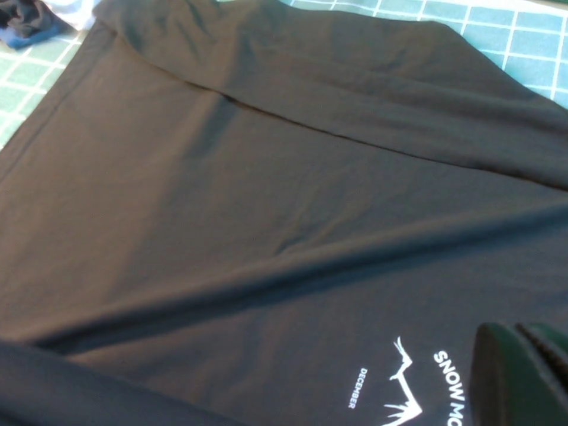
<question>For this image, determine the depth of the surface at <7, 402>. Report lengths in metres.</question>
<answer>0.410 metres</answer>
<question>For this image, determine the depth of the surface at <247, 269>. Report lengths in metres.</question>
<answer>0.443 metres</answer>
<question>For this image, determine the depth of the surface at <6, 111>. Report lengths in metres.</question>
<answer>0.622 metres</answer>
<question>For this image, determine the depth of the surface at <110, 71>. Report lengths in metres.</question>
<answer>0.624 metres</answer>
